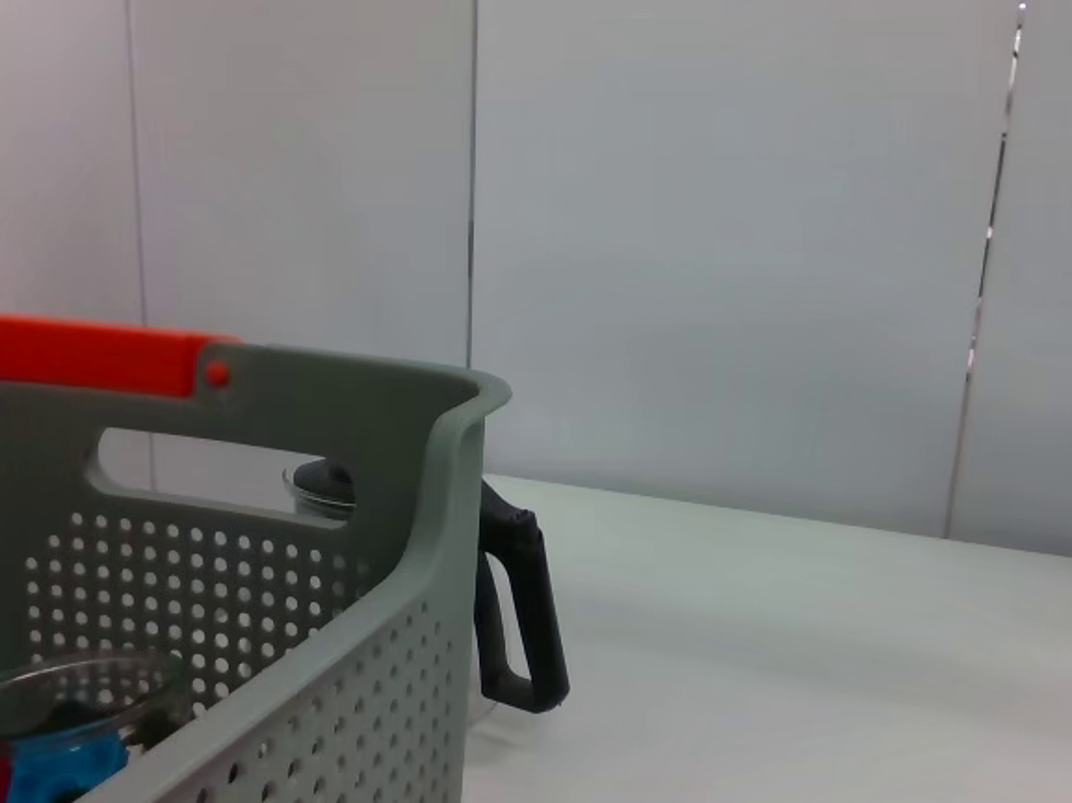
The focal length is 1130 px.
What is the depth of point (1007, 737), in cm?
55.9
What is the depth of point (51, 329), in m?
0.421
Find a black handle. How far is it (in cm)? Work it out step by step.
Position in the image: (509, 534)
Edge pixels: (504, 500), (528, 711)
Size in pixels = √((528 - 504)² + (711 - 500)²) = 212 px
Physical size ≈ 9.6 cm
Depth = focal length × physical size / size in pixels = 1130 × 9.6 / 212 = 51.2 cm
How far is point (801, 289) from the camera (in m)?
0.837
